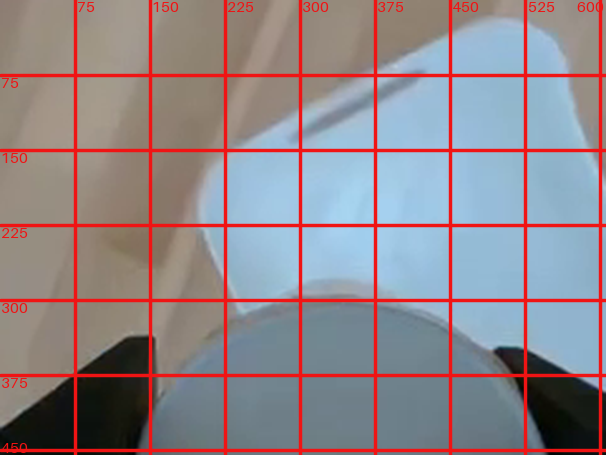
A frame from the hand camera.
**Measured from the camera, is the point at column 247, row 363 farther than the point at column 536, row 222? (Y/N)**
N

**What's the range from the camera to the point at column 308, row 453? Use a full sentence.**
The distance from the camera to the point at column 308, row 453 is 0.085 m.

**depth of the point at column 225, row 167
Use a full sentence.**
The point at column 225, row 167 sits 0.308 m from the camera.

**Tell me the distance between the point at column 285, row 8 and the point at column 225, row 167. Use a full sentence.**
distance from the point at column 285, row 8 to the point at column 225, row 167 is roughly 0.099 m

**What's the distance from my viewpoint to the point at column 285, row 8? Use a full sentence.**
The camera sees the point at column 285, row 8 at a depth of 0.369 m.

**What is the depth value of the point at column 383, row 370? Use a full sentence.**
In this image, the depth of the point at column 383, row 370 is roughly 0.085 m.

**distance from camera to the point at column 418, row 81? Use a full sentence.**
The point at column 418, row 81 is at a depth of 0.306 m.

